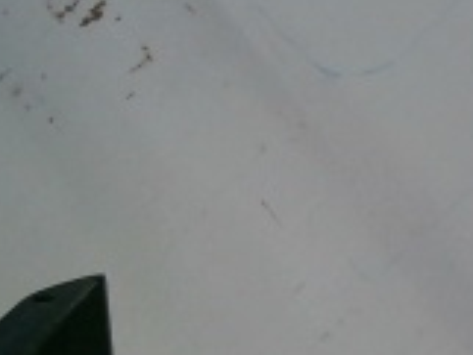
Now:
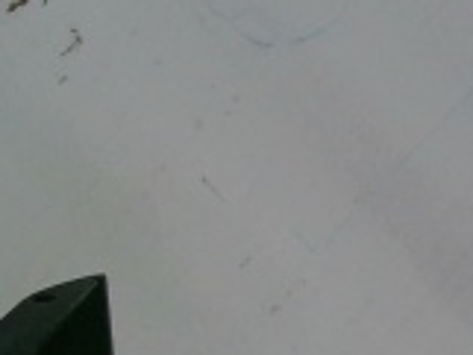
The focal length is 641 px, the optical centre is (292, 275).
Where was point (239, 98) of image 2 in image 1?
[304, 125]
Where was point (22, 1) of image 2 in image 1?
[95, 16]
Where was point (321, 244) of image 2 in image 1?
[376, 275]
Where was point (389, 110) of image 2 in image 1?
[451, 146]
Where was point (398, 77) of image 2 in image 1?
[462, 114]
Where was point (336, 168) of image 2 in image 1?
[395, 200]
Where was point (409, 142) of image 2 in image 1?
[470, 179]
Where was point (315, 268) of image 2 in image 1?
[368, 298]
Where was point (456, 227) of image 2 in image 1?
out of view
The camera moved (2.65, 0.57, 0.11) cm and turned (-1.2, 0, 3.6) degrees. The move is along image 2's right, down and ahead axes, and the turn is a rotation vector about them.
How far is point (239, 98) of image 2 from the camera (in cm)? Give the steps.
Same point in image 1: (304, 125)
Lens distortion: small
Corrected for the turn = (304, 125) rotated by (1.2, 0, -3.6) degrees = (294, 110)
Disparity in x = 294 - 239 = 55 px
Pixels from centre = 294 - 292 = 2 px
Depth = (focal length * move right - pixels from centre * move ahead) / disparity = (641 * 2.65 - 2 * 0.11) / 55 = (1698.65 - 0.22) / 55 = 1698.43 / 55 = 30.9 cm
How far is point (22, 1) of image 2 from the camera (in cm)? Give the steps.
Same point in image 1: (95, 16)
Lens distortion: small
Corrected for the turn = (95, 16) rotated by (1.2, 0, -3.6) degrees = (77, 13)
Disparity in x = 77 - 22 = 55 px
Pixels from centre = 77 - 292 = -215 px
Depth = (focal length * move right - pixels from centre * move ahead) / disparity = (641 * 2.65 - (-215) * 0.11) / 55 = (1698.65 - (-23.65)) / 55 = 1722.3 / 55 = 31.3 cm
